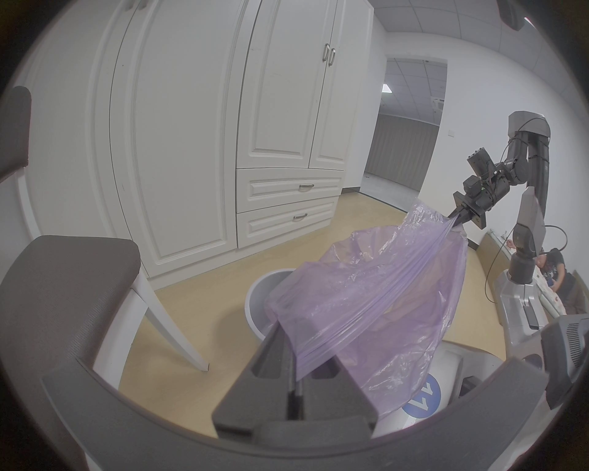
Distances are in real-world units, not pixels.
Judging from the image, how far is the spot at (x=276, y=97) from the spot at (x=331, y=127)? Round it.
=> Around 0.39 m
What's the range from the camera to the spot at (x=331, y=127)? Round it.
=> Around 0.75 m
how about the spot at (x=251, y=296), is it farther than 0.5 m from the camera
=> No
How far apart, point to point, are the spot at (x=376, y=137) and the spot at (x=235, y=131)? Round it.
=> Around 6.92 m
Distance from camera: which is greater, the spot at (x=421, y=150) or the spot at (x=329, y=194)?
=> The spot at (x=421, y=150)
